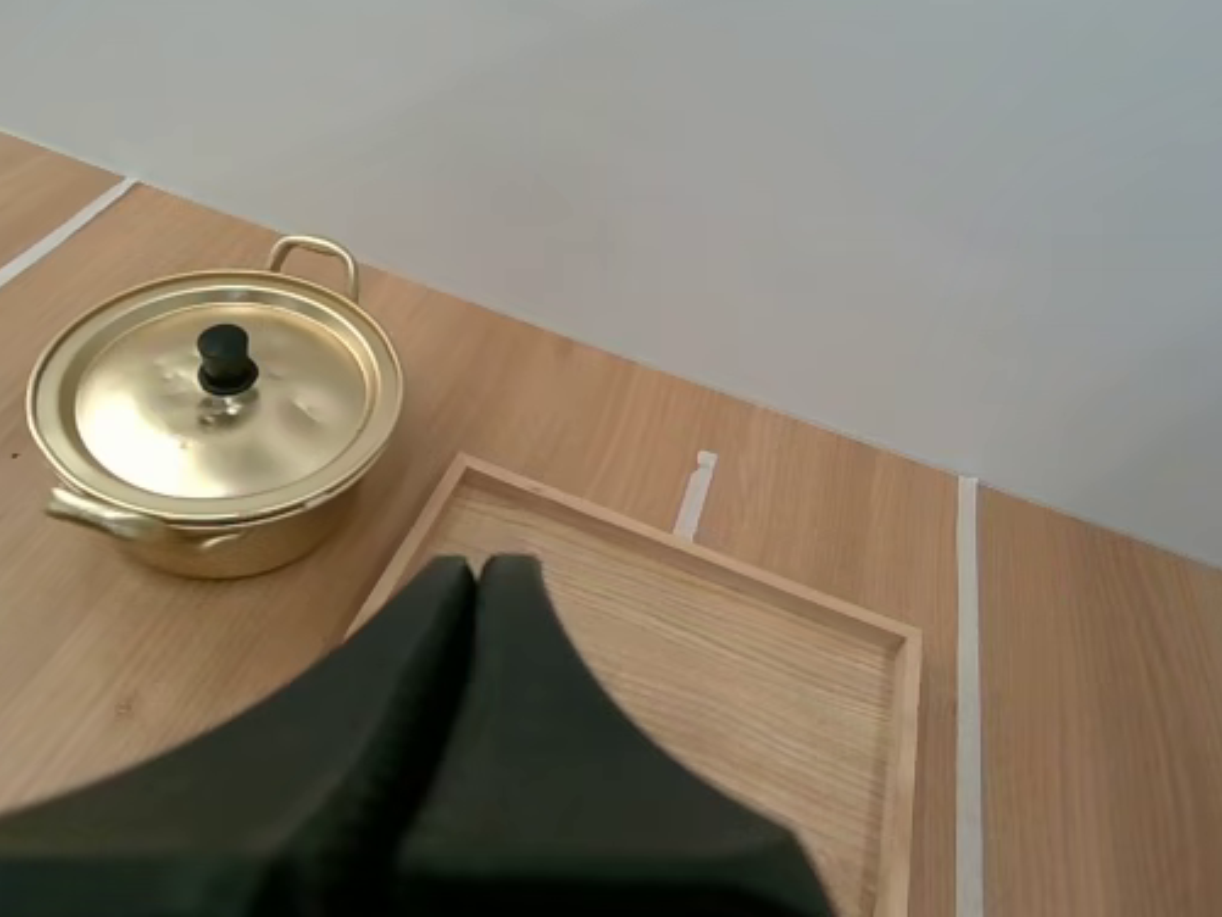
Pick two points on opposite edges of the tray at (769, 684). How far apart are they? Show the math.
Physical span ≈ 26.0 cm
Edges: (427, 507), (913, 792)
Span in the image = √((913 - 427)² + (792 - 507)²) = 563 px
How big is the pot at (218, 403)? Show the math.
Physical span ≈ 16.0 cm
Edges: (56, 477), (398, 363)
Span in the image = √((398 - 56)² + (477 - 363)²) = 360 px
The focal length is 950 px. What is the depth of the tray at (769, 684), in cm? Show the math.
Depth = focal length × physical span / span in the image = 950 × 26.0 / 563 = 43.9 cm
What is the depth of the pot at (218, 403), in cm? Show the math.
Depth = focal length × physical span / span in the image = 950 × 16.0 / 360 = 42.2 cm
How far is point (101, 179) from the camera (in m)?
0.67
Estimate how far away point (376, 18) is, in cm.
53.4
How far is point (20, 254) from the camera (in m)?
0.59
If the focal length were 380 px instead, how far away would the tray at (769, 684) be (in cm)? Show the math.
Depth = focal length × physical span / span in the image = 380 × 26.0 / 563 = 17.5 cm
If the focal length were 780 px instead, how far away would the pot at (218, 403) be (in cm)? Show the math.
Depth = focal length × physical span / span in the image = 780 × 16.0 / 360 = 34.7 cm
